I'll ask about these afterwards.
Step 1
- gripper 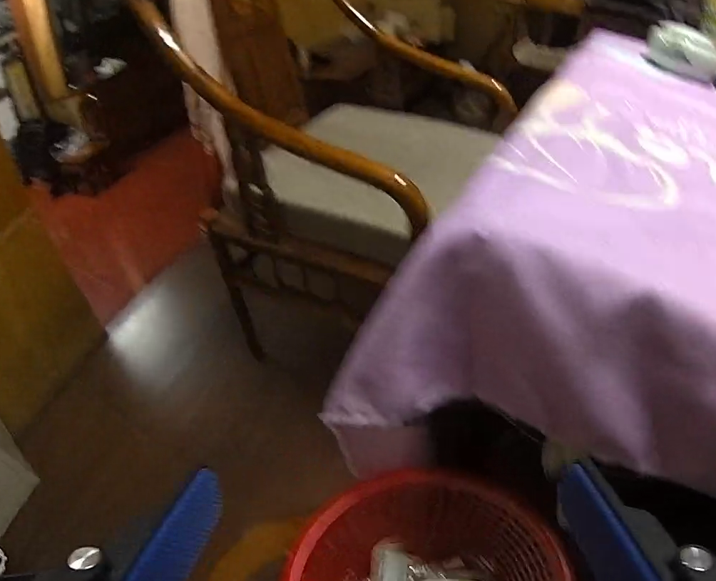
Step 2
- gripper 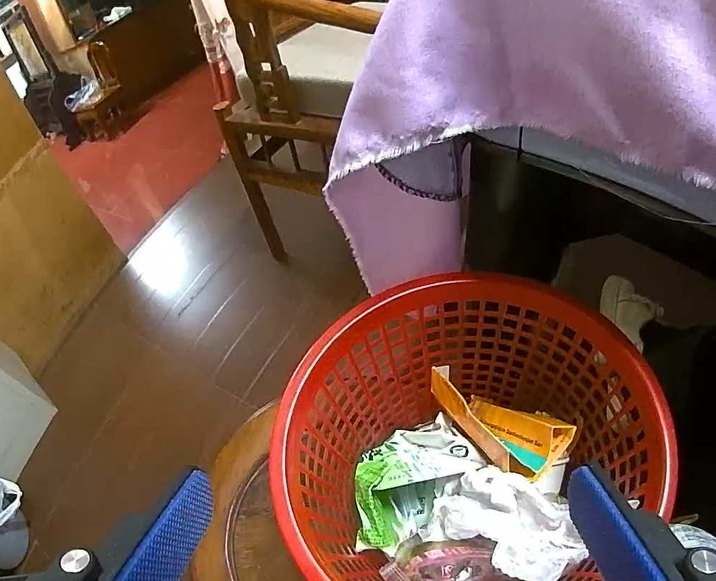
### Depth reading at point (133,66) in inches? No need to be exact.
Its depth is about 100 inches.

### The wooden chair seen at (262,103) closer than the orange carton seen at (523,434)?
no

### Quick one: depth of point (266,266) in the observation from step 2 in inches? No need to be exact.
I'd estimate 44 inches.

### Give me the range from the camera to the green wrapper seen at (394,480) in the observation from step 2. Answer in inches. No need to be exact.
I'd estimate 9 inches.

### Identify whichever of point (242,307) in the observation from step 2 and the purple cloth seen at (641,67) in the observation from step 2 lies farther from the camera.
I'd go with point (242,307) in the observation from step 2.

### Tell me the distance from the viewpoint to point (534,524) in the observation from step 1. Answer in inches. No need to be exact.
About 10 inches.

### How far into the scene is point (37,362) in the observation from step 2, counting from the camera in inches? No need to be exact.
Maybe 44 inches.

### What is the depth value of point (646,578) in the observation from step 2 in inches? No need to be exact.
Approximately 2 inches.

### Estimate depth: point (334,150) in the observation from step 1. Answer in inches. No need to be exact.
Roughly 23 inches.

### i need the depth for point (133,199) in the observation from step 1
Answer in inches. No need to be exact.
The camera is 88 inches from point (133,199) in the observation from step 1.

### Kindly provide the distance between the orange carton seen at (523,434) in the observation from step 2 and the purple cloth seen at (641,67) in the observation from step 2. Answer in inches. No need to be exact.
Roughly 8 inches in a straight line.

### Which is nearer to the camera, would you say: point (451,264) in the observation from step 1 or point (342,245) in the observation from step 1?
That would be point (451,264) in the observation from step 1.

